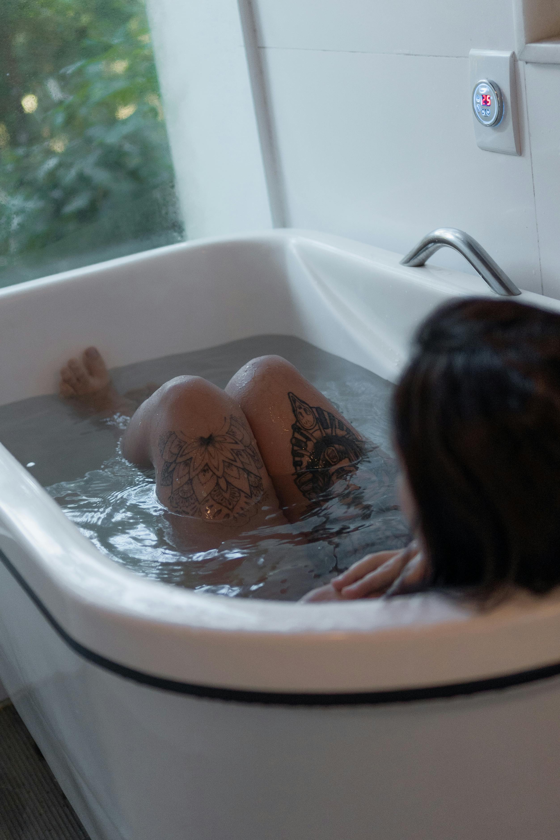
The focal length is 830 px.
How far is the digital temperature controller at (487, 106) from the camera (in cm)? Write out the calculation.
Opposite edges: (487, 80), (487, 126)
Real size ≈ 7.5 cm
Size in the image = 126 - 80 = 46 px
Distance = focal length × real size / size in the image = 830 × 7.5 / 46 = 135.3 cm
